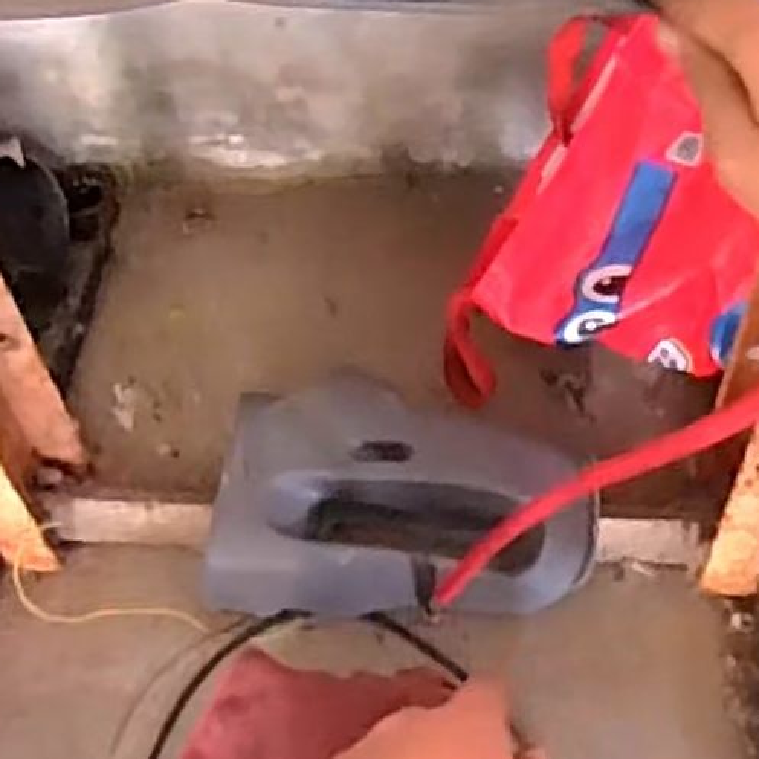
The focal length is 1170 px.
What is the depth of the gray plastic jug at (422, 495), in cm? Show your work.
Edges: (213, 500), (598, 502)
Actual size: about 30.9 cm
Size in pixels = sqrt((598 - 213)^2 + (502 - 500)^2) = 385 px
Distance = focal length * actual size / size in pixels = 1170 * 30.9 / 385 = 93.9 cm
